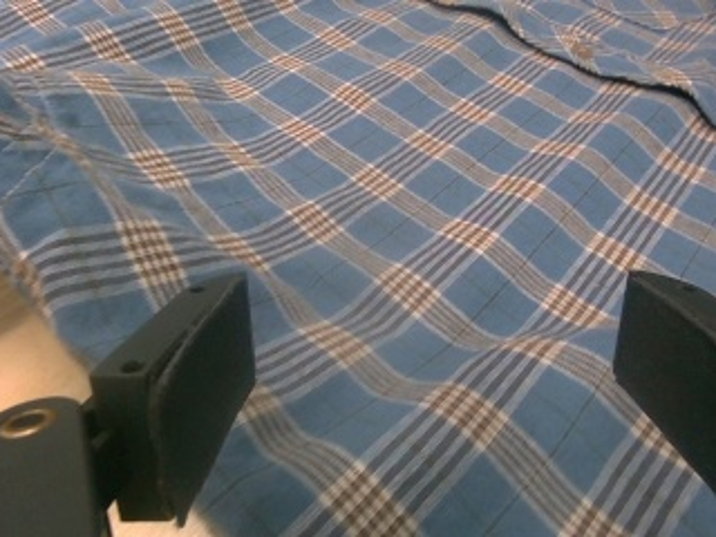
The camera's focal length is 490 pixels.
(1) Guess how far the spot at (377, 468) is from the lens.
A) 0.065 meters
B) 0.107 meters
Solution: B
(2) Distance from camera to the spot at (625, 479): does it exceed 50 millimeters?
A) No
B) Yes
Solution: B
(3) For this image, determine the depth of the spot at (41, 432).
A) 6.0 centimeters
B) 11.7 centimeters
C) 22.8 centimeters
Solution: A
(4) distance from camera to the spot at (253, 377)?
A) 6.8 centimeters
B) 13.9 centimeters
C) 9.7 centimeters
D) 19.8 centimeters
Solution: C
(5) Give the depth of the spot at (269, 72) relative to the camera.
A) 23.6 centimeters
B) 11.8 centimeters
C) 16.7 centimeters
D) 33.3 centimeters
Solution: A
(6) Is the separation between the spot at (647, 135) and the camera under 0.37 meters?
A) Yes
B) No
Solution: A
